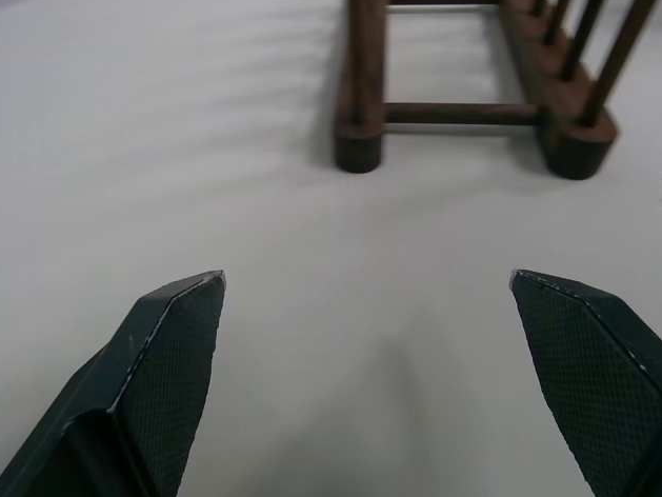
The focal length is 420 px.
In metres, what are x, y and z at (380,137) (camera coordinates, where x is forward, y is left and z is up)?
(0.171, -0.020, 0.046)

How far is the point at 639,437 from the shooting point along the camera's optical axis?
0.06 metres

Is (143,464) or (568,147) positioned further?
(568,147)

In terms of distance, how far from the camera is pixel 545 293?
0.287 ft

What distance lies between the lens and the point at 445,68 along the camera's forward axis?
236mm

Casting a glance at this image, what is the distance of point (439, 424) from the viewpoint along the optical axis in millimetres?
106

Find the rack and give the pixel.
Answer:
(467, 100)

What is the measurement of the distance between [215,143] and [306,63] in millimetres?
86

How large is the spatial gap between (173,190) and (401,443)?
135 mm

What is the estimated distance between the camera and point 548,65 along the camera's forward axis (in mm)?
197

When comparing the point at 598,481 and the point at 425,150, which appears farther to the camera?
the point at 425,150

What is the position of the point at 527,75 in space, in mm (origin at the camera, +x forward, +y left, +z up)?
(211, -101, 89)

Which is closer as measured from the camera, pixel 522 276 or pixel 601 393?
pixel 601 393

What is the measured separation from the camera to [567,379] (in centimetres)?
7.8

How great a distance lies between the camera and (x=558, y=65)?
0.20m

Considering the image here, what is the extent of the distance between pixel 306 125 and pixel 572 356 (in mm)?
162

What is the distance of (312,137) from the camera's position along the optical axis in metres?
0.20

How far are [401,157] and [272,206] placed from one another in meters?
0.06
